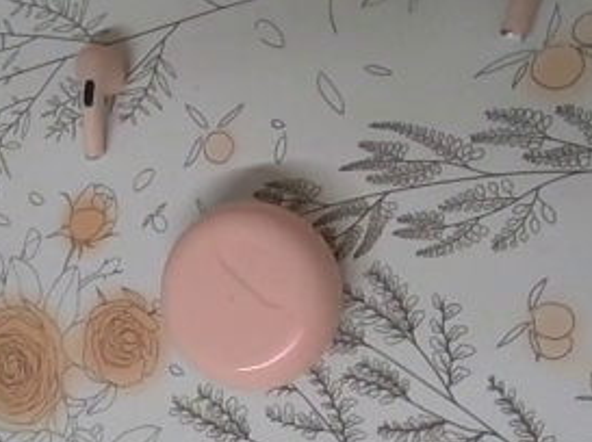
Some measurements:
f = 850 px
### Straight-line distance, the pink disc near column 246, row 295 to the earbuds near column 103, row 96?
77 mm

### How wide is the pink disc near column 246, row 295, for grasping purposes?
47 mm

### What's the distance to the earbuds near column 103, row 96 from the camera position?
248 mm

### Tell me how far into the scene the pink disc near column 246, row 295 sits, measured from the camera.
214 mm

